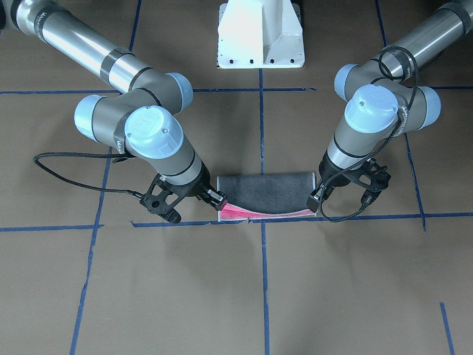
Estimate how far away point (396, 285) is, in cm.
78.3
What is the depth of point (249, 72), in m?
1.02
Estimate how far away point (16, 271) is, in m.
0.76
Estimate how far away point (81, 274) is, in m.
0.76
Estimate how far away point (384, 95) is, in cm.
54.7
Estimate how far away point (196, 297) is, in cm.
75.5
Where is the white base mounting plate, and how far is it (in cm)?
(252, 33), 100.7 cm
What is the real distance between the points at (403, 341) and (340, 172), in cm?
40.2
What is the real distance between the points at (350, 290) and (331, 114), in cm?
48.2
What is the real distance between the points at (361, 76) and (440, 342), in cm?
58.6
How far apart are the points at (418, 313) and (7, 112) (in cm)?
116.9
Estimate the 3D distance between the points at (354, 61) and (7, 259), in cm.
104.8
